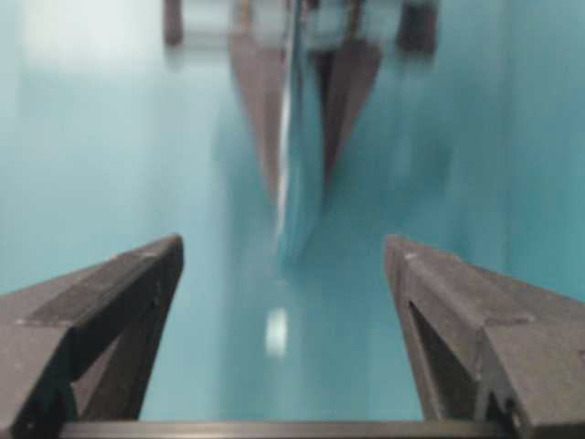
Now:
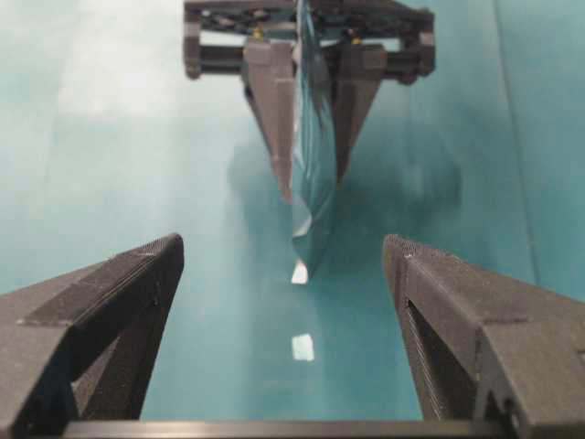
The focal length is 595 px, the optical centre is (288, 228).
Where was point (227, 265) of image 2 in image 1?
[210, 247]
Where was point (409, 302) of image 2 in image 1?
on the gripper
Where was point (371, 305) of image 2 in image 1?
[350, 294]
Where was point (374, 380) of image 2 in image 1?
[348, 367]
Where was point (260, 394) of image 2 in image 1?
[239, 376]
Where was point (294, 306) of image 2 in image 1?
[276, 292]
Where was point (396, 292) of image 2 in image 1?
on the gripper
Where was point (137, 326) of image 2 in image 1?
on the gripper
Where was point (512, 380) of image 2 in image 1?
on the gripper
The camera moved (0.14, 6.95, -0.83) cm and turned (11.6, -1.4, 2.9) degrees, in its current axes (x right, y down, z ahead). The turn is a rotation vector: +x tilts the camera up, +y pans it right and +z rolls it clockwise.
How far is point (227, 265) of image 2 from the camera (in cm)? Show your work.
Same point in image 1: (210, 247)
Lens distortion: small
With the camera's turn undone = (210, 247) rotated by (-11.6, 1.4, -2.9) degrees = (227, 373)
Disparity in y = 373 − 265 = 108 px
Pixels from centre = 373 − 228 = 145 px
Depth = (focal length × move down − pixels from centre × move ahead) ÷ disparity = (595 × 6.95 − 145 × (-0.83)) ÷ 108 = (4135.25 − (-120.35)) ÷ 108 = 4255.6 ÷ 108 = 39.4 cm
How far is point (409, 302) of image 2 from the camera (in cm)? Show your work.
Same point in image 1: it moves with the camera, so can't triangulate
Depth ≈ 13.1 cm
